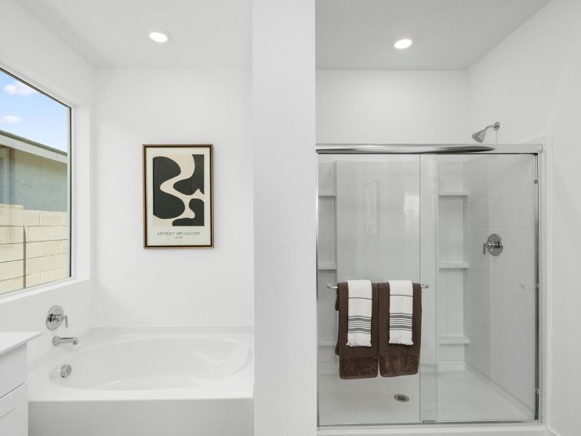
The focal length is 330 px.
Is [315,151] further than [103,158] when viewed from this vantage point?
No

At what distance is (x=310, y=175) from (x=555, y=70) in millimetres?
1566

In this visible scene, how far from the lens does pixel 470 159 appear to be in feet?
6.53

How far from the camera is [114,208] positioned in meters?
2.61

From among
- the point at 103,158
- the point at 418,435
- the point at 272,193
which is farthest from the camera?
the point at 103,158

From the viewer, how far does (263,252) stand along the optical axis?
1631 mm

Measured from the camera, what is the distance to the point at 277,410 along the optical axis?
163 centimetres

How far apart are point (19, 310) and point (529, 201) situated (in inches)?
120

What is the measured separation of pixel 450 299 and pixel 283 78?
62.5 inches

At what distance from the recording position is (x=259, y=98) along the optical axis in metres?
1.61

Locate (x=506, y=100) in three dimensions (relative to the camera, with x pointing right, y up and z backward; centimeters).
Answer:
(150, 82, -234)

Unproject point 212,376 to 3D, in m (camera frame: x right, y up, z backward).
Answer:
(-0.56, -1.13, -2.38)

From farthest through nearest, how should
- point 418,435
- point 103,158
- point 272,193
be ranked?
point 103,158 > point 418,435 > point 272,193

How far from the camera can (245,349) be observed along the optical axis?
232 cm

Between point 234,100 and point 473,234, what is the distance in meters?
1.94

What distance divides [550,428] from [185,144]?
3001 millimetres

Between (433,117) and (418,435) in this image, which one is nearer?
(418,435)

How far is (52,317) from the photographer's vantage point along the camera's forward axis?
6.94 feet

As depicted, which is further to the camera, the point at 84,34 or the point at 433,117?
the point at 433,117

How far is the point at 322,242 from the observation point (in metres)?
1.90

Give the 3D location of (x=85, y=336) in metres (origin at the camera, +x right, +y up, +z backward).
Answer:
(-1.54, -0.89, -2.49)

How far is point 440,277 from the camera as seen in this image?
6.47ft

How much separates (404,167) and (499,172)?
24.2 inches
